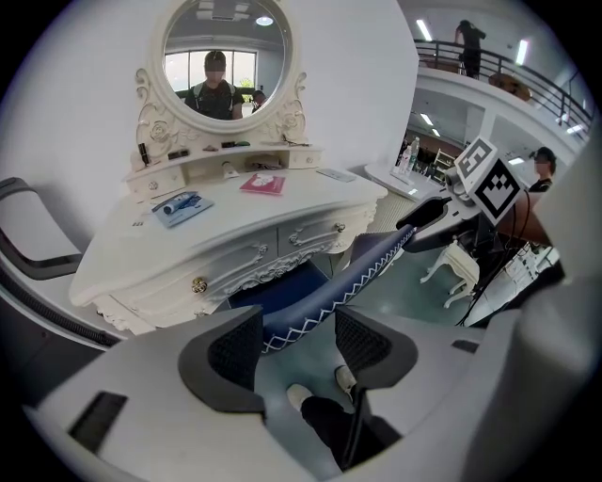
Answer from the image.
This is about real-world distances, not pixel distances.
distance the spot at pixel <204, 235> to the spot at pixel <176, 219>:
9 cm
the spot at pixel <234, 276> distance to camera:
32 cm
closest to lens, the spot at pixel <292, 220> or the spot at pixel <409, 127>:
the spot at pixel <292, 220>
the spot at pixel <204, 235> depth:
22 cm
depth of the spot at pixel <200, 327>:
5 cm
